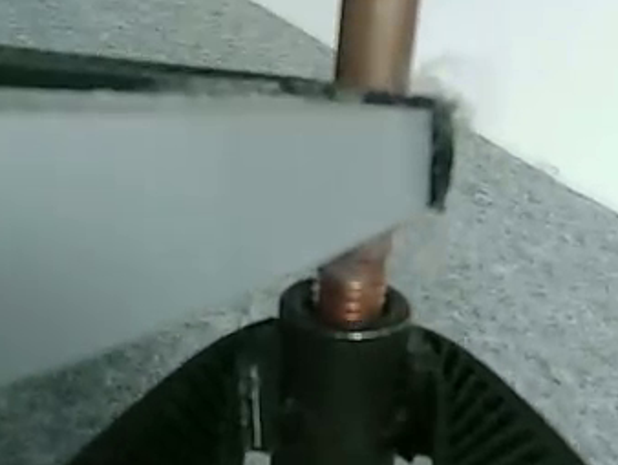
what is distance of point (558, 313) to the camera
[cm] I'd say 39.5 centimeters.
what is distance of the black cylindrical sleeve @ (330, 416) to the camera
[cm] Roughly 12.2 centimeters from the viewpoint.
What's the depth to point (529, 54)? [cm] About 49.4 centimeters.
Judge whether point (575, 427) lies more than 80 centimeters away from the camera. No
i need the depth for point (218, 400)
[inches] It's about 4.4 inches away.
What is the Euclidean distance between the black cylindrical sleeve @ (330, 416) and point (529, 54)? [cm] 41.8 centimeters
